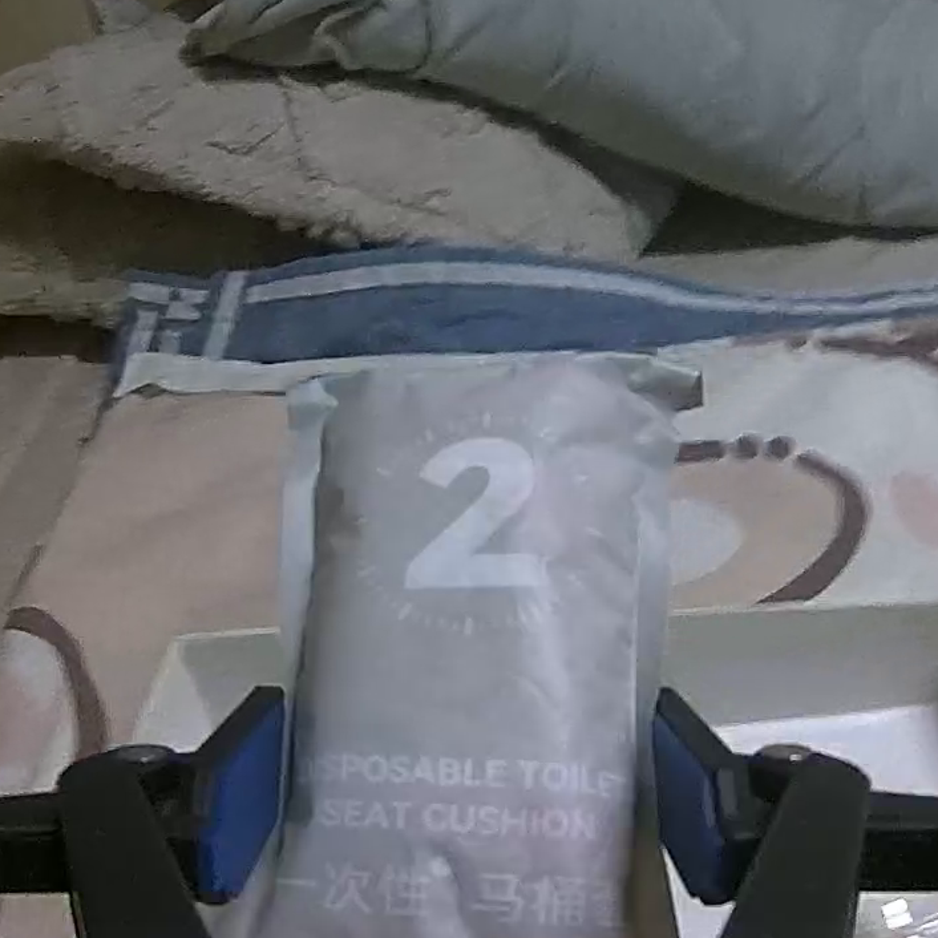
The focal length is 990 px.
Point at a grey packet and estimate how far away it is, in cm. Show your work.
Position in the image: (477, 508)
Edges: (297, 670), (654, 698)
Size in the image = √((654 - 297)² + (698 - 670)²) = 358 px
Actual size ≈ 5.3 cm
Depth = focal length · actual size / size in the image = 990 · 5.3 / 358 = 14.7 cm
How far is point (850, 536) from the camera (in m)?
0.38
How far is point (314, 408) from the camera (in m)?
0.17
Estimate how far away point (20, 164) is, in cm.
56.2
